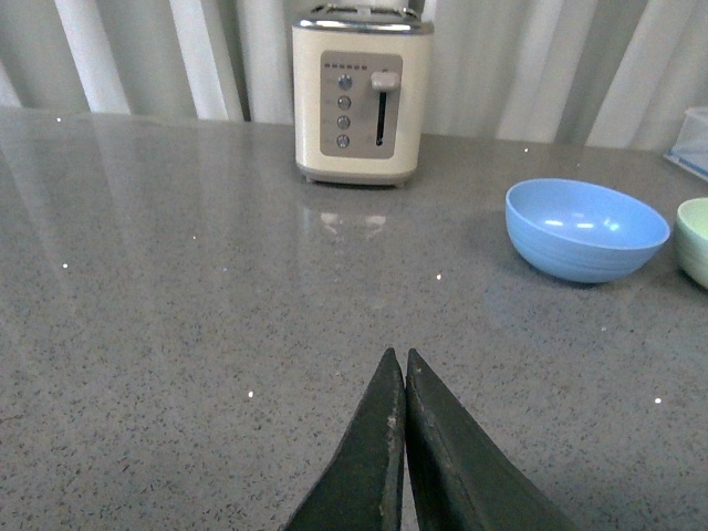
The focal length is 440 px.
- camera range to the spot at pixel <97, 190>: 507mm.
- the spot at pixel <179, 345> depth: 303mm.
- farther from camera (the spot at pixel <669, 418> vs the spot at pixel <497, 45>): The spot at pixel <497, 45>.
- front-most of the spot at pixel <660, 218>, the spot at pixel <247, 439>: The spot at pixel <247, 439>.
